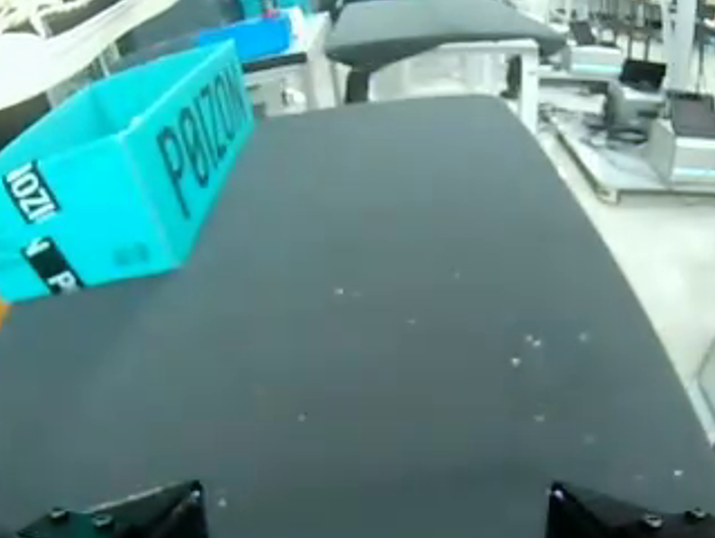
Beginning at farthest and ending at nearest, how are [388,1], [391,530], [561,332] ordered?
[388,1], [561,332], [391,530]

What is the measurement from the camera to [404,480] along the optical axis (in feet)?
0.850

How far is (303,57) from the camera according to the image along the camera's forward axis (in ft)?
4.408

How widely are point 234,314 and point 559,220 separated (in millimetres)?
321

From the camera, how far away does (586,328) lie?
1.079ft

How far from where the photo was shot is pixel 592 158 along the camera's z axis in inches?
74.10

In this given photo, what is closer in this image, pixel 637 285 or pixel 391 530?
pixel 391 530

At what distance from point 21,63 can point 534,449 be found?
448mm

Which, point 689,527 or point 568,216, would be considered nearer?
point 689,527

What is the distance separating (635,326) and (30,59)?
0.505 metres

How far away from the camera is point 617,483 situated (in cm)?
23.1

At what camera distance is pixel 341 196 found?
0.528 meters

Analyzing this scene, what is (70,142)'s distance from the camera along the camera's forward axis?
644mm

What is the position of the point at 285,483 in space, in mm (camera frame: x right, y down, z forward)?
(-45, 131, 269)

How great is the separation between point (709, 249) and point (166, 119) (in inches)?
71.58

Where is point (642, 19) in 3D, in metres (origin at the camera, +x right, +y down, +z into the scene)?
(2.299, -2.167, 3.023)

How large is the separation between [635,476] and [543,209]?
29.5 cm

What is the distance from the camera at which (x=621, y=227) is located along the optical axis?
1.594 m

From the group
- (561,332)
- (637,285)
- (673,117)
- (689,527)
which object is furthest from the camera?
(673,117)

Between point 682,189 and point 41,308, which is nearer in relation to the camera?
point 41,308

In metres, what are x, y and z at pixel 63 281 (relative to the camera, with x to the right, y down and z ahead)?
(-0.334, 0.004, 0.467)

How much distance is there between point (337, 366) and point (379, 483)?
9.9cm

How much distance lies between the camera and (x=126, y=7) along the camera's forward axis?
0.322m
